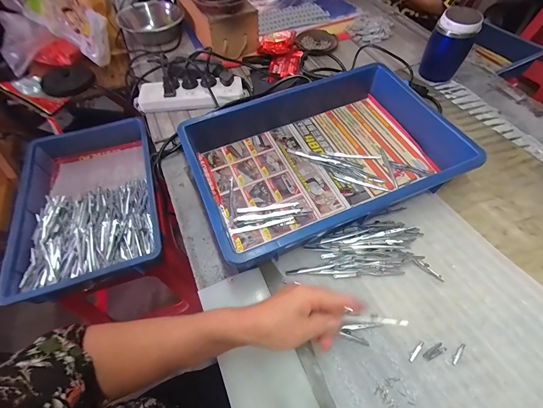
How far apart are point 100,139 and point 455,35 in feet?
3.066

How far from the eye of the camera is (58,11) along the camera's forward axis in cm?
85.8

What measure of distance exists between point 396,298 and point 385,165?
0.813ft

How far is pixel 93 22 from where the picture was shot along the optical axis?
31.57 inches

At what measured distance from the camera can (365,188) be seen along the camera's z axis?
1.622 ft

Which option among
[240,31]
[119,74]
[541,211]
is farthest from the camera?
[119,74]

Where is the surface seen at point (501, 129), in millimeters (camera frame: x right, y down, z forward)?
(490, -158, 584)

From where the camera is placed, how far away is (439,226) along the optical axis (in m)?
0.452

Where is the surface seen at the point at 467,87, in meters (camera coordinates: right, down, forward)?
(0.477, -0.282, 0.666)

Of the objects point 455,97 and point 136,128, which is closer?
point 455,97

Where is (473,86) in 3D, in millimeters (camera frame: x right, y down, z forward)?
(491, -285, 667)

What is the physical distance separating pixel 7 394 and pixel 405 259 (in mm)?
448

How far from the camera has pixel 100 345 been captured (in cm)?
28.0

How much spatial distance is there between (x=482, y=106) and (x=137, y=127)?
0.883 metres

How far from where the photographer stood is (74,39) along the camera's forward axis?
2.940ft

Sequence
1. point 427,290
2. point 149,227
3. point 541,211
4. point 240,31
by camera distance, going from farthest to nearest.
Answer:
point 240,31 > point 149,227 > point 541,211 > point 427,290

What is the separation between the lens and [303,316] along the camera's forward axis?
27.6 centimetres

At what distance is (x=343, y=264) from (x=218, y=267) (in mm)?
191

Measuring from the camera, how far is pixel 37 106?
83.8cm

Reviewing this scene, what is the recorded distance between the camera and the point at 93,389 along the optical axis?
264mm

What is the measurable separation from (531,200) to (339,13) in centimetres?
78.7

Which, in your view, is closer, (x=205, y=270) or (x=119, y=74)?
(x=205, y=270)

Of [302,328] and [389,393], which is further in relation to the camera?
[389,393]
